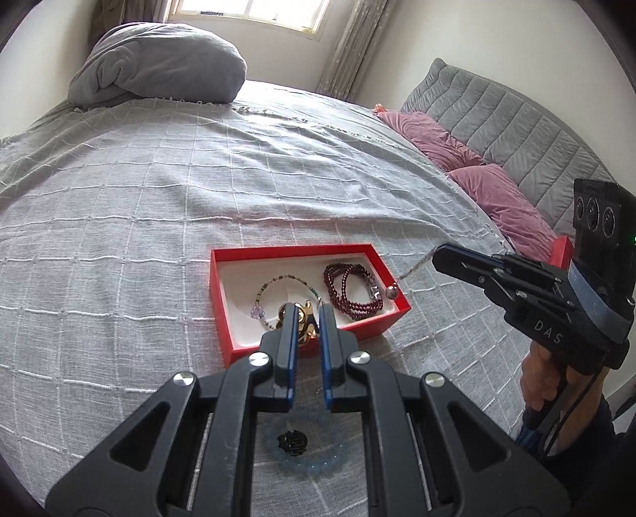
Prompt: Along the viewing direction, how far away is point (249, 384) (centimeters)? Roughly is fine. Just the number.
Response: 7

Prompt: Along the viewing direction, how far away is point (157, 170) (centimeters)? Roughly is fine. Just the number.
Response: 33

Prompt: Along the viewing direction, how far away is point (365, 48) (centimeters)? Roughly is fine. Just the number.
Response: 179

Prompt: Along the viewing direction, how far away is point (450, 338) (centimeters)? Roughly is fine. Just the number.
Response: 29

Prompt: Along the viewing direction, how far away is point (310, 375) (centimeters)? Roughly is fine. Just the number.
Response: 21

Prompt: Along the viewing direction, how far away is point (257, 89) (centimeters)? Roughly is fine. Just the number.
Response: 96

